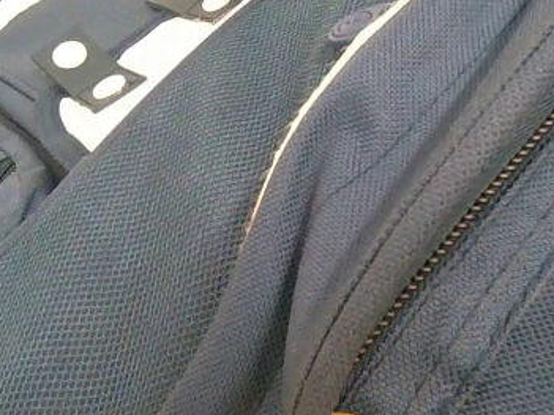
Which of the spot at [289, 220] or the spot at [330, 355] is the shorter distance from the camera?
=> Going with the spot at [330, 355].
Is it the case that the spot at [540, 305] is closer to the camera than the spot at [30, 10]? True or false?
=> true
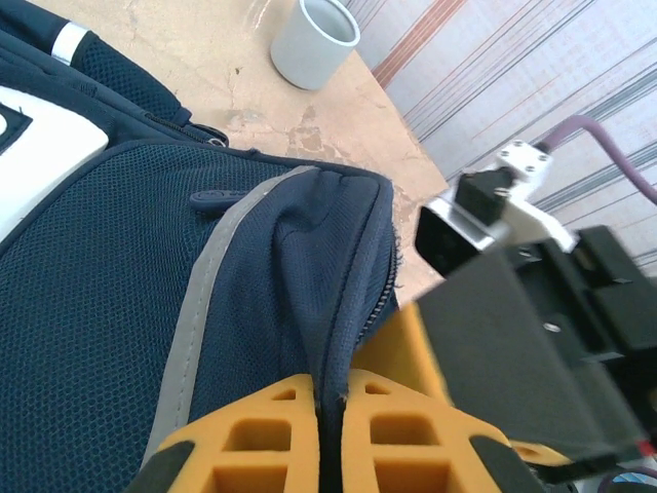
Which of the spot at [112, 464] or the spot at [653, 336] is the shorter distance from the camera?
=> Going with the spot at [653, 336].
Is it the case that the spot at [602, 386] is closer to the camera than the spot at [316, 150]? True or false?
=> true
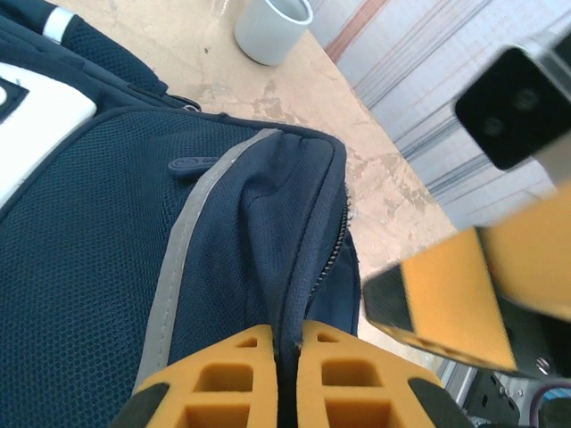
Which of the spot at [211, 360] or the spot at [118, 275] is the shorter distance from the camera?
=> Going with the spot at [211, 360].
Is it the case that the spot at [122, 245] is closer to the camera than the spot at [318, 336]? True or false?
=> false
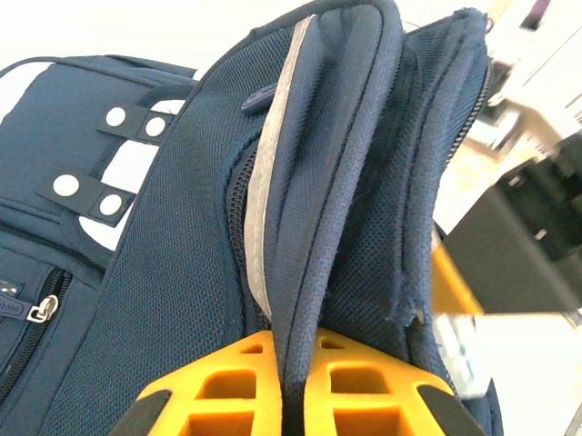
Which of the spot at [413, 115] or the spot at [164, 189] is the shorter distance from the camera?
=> Going with the spot at [413, 115].
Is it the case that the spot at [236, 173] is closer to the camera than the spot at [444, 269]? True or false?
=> true
